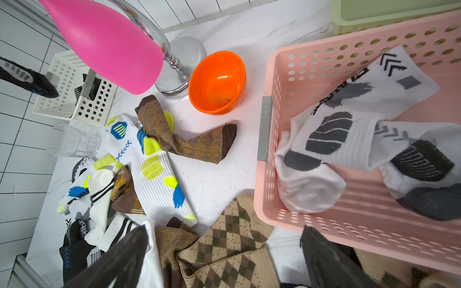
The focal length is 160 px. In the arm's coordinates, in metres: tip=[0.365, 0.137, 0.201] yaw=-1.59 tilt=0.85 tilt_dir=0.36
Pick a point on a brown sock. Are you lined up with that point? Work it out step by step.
Brown sock: pixel (209, 147)
Spot straight below the gripper: (258, 218)
Gap right in the image ≈ -0.095 m
Gap up in the image ≈ 0.103 m
Image right, in the arm's axes = (cos(yaw), sin(yaw)) = (cos(-1.59), sin(-1.59)) = (-0.019, -1.000)
Image up, in the arm's axes = (-sin(yaw), cos(yaw)) = (1.000, -0.019)
Move = gap right * image right + gap up * image up = -0.095 * (-0.019, -1.000) + 0.103 * (1.000, -0.019) = (0.105, 0.093) m
Goal = tip + move = (0.365, 0.137) + (0.105, 0.093) = (0.470, 0.230) m
Distance to move = sqrt(0.105^2 + 0.093^2) = 0.140 m
Lined up (within 0.02 m)? 0.140 >= 0.02, so no
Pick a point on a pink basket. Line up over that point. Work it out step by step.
Pink basket: pixel (367, 222)
Spot straight below the gripper: (258, 218)
Gap right in the image ≈ 0.122 m
Gap up in the image ≈ -0.006 m
Image right, in the arm's axes = (cos(yaw), sin(yaw)) = (cos(-1.59), sin(-1.59)) = (-0.019, -1.000)
Image up, in the arm's axes = (-sin(yaw), cos(yaw)) = (1.000, -0.019)
Move = gap right * image right + gap up * image up = 0.122 * (-0.019, -1.000) + (-0.006) * (1.000, -0.019) = (-0.008, -0.122) m
Goal = tip + move = (0.365, 0.137) + (-0.008, -0.122) = (0.357, 0.015) m
Distance to move = sqrt((-0.008)^2 + (-0.122)^2) = 0.122 m
Already lined up (within 0.02 m)? 0.122 >= 0.02, so no
